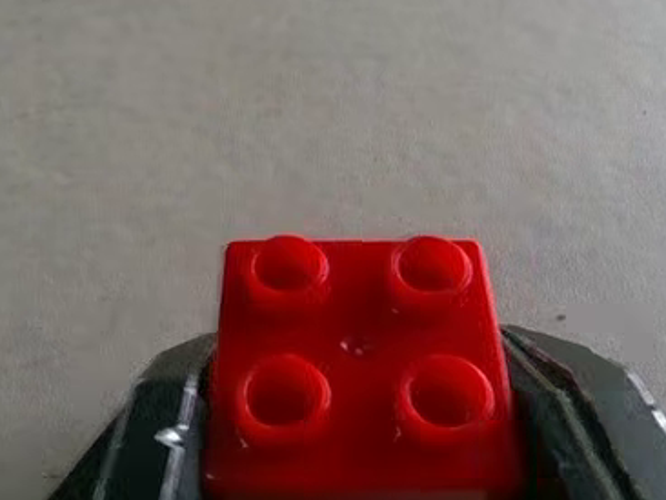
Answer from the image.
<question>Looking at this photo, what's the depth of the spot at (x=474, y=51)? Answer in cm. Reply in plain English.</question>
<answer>Close to 16.9 cm.</answer>
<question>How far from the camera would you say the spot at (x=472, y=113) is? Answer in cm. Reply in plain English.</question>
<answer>15.6 cm.</answer>
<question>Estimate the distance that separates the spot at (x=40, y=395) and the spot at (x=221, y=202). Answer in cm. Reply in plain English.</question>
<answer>Straight line: 4.9 cm.</answer>
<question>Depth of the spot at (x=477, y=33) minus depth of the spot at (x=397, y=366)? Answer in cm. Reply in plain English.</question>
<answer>Around 9.7 cm, I think.</answer>
